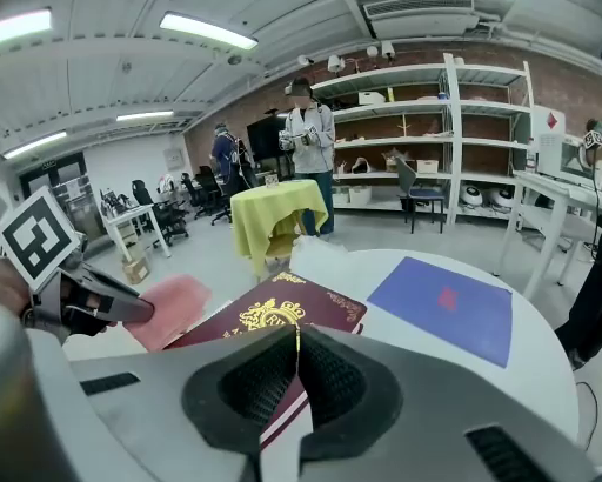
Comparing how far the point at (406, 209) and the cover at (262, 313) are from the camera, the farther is the point at (406, 209).
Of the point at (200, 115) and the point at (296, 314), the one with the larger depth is the point at (200, 115).
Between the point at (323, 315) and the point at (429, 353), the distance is 0.136 m.
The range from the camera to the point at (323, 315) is 0.194 m.
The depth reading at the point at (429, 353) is 0.162 m.
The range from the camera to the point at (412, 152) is 2.126 m.
